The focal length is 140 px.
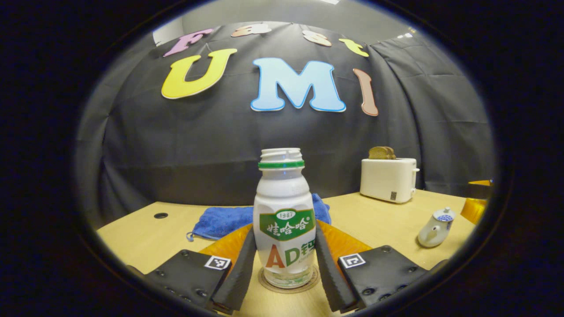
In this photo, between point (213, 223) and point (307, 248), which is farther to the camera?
point (213, 223)

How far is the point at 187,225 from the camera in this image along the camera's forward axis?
29.2cm

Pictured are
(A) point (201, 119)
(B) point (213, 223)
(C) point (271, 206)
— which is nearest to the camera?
(C) point (271, 206)

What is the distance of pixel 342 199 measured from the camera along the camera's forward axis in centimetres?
50.7

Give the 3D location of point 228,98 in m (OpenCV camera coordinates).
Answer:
(-0.206, -0.263, 0.453)

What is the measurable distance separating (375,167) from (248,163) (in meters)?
0.473

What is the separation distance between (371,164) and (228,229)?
1.765 ft

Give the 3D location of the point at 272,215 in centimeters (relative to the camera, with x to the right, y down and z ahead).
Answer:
(-0.8, 4.7, 9.9)

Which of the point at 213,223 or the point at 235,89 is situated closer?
the point at 213,223

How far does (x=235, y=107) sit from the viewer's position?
46.0cm

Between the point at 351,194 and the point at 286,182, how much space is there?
55.9cm

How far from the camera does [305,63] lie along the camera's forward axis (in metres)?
0.502

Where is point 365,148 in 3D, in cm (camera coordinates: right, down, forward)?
(37.8, -6.5, 56.4)

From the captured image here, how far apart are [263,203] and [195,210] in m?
0.458

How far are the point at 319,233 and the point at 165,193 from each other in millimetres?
624

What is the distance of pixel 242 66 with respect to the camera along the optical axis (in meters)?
0.457

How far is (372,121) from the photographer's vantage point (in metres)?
0.577

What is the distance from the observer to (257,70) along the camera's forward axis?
47.1cm

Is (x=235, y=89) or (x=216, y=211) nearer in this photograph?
(x=216, y=211)

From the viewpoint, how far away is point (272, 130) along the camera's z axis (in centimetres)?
48.4

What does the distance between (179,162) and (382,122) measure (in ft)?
3.177

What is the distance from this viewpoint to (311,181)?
51.8 centimetres

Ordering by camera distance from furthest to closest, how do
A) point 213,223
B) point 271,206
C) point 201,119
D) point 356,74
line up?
point 356,74 → point 201,119 → point 213,223 → point 271,206
